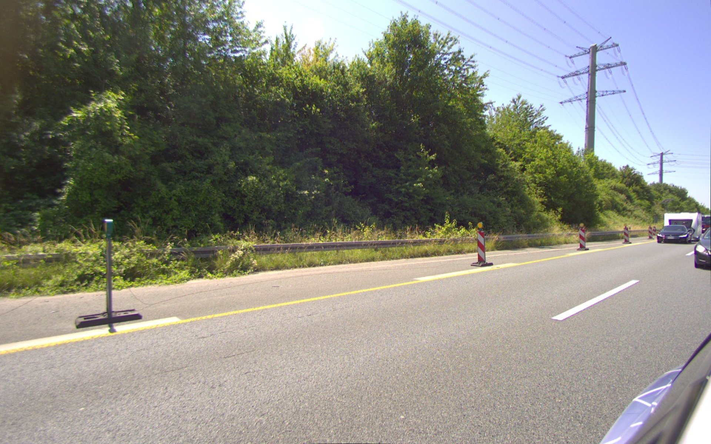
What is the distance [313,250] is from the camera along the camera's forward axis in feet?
42.6

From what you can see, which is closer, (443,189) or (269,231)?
(269,231)

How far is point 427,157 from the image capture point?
24659mm

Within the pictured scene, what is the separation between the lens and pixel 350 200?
19.0 metres

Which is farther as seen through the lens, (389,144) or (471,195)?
(471,195)

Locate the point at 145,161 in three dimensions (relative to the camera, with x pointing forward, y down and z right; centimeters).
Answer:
(1368, -200, -763)

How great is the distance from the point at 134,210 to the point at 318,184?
8.13 metres

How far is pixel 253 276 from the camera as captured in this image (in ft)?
32.8

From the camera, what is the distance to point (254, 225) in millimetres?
15111

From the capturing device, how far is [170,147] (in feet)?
48.2

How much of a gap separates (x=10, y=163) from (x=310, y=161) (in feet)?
39.4

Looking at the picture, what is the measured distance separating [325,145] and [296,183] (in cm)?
380

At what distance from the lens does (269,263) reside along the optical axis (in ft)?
38.0

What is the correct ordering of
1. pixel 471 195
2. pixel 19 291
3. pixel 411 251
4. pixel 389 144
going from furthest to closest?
pixel 471 195 → pixel 389 144 → pixel 411 251 → pixel 19 291

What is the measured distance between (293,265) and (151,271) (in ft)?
13.7

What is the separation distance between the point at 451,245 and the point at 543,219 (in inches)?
644

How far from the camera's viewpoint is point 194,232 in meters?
13.5

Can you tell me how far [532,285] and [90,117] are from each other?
522 inches

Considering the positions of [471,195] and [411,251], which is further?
[471,195]

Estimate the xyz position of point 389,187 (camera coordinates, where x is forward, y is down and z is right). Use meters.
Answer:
(22.95, -1.82, 2.43)

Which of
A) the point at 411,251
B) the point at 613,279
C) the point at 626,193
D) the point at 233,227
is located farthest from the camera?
the point at 626,193

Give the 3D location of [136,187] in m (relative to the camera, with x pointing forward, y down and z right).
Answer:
(12.35, -0.98, -7.19)

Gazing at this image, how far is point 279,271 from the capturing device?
1120 cm
